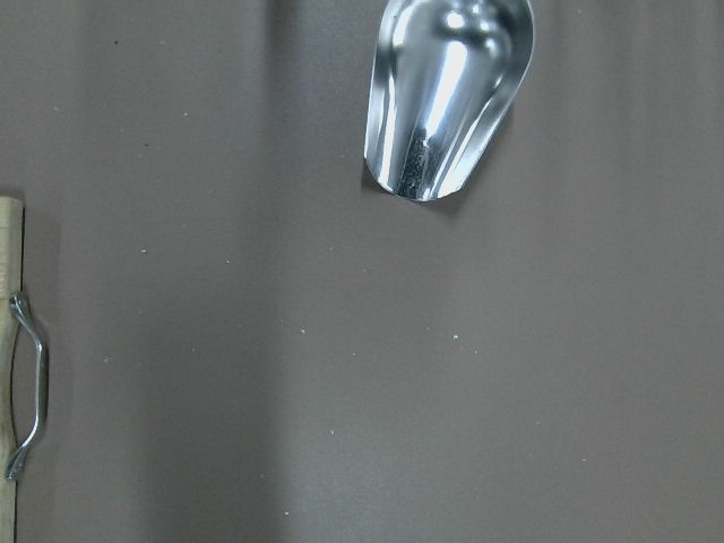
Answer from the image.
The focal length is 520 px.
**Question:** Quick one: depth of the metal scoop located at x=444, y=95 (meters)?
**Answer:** Maybe 0.34 m.

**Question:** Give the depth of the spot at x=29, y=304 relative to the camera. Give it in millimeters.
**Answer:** About 344 mm.

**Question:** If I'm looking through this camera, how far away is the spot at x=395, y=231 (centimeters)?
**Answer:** Estimated at 36 cm.

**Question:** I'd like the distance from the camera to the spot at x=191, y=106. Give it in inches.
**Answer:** 14 in.

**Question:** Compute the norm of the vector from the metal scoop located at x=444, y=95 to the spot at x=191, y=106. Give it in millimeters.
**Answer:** My estimate is 170 mm.

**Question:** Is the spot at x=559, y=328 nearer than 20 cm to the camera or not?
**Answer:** No

